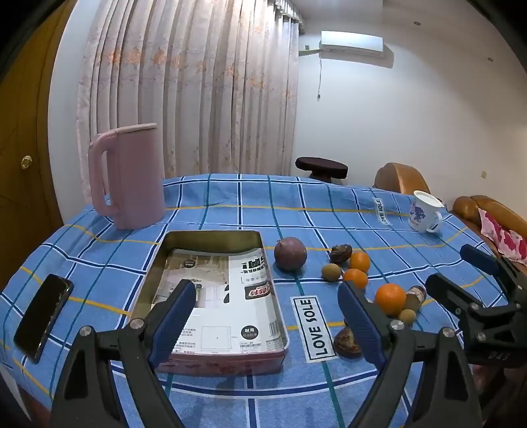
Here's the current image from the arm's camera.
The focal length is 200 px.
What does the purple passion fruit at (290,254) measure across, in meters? 0.049 m.
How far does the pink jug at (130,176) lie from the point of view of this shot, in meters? 0.328 m.
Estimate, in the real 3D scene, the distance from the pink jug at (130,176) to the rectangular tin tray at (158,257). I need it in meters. 0.203 m.
